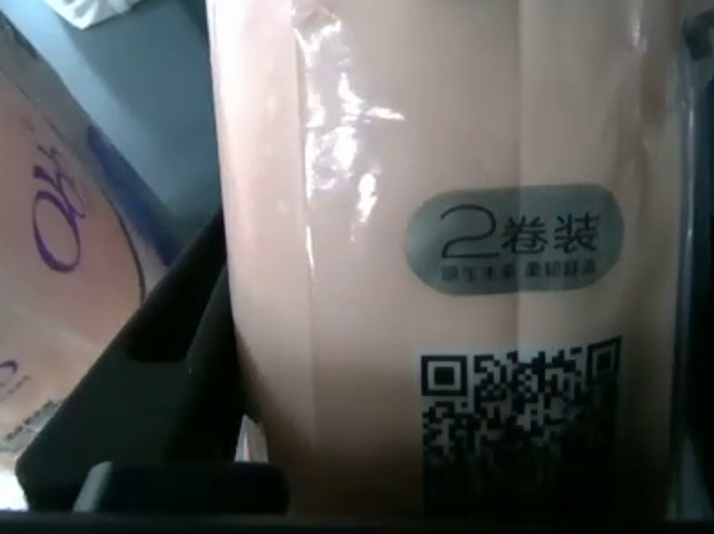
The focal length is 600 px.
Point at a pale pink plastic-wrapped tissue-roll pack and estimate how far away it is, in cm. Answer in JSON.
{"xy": [466, 22], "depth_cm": 6.8}
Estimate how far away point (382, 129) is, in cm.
7.0
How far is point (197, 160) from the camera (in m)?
0.358
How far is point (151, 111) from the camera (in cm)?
38.7
